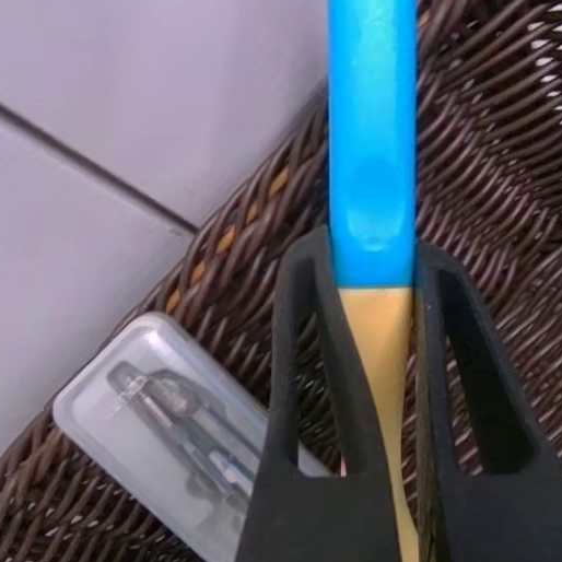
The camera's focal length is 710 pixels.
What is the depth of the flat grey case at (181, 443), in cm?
17.3
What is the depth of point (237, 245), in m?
0.183
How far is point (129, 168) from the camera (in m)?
0.173
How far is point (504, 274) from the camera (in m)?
0.244
